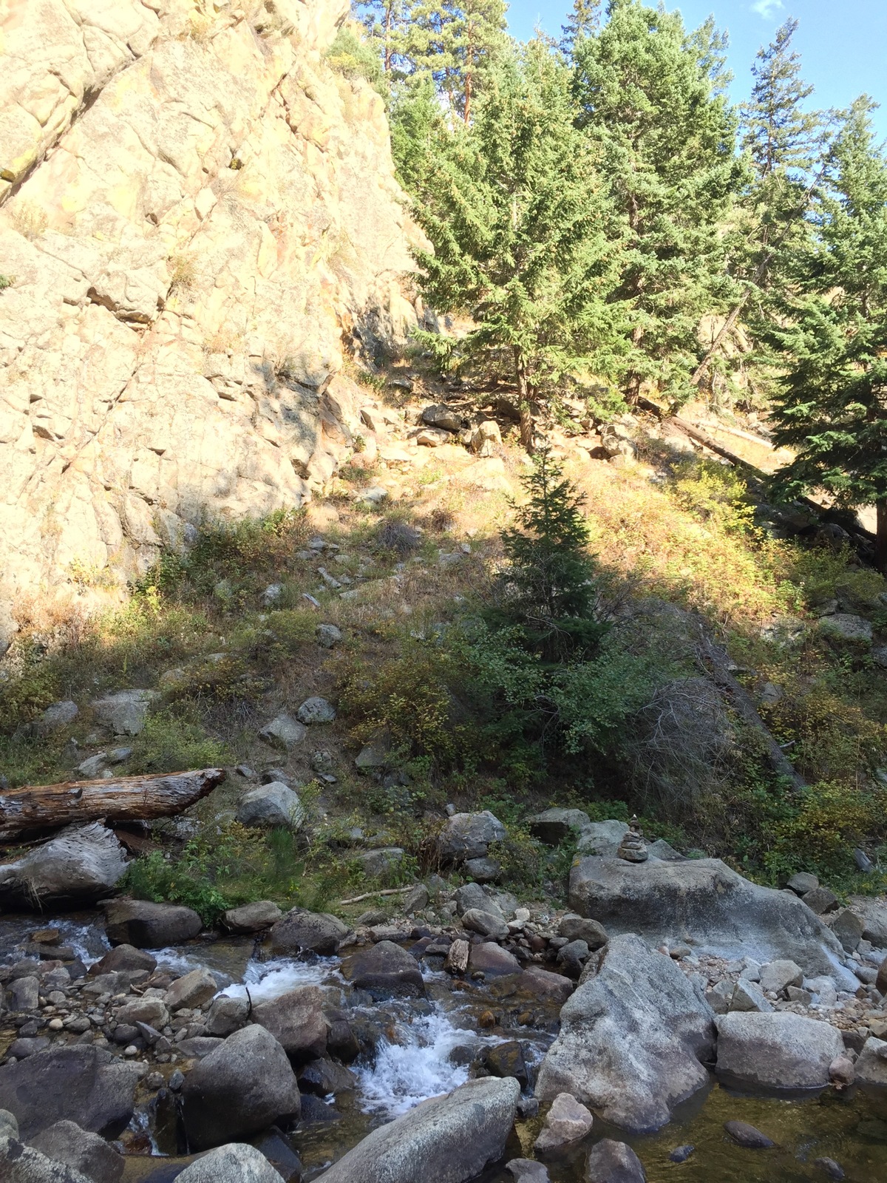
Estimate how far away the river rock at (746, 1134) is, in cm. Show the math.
Endpoints: (727, 1121), (770, 1148)
Physical span ≈ 33.3 cm
Apparent span = √((770 - 727)² + (1148 - 1121)²) = 51 px
Focal length ≈ 780 px
Distance = focal length · physical span / apparent span = 780 · 33.3 / 51 = 509.3 cm
